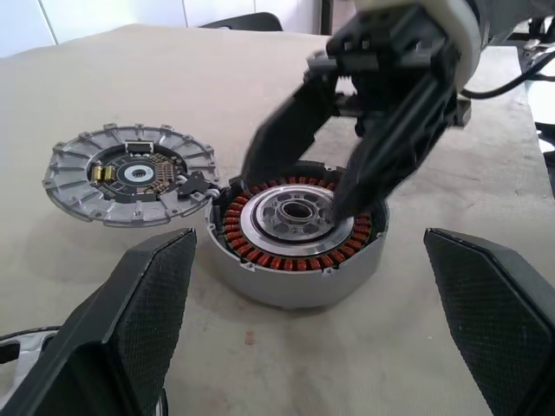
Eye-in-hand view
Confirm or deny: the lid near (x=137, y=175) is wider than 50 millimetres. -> Yes.
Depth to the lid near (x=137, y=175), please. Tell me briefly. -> 183 millimetres or so.
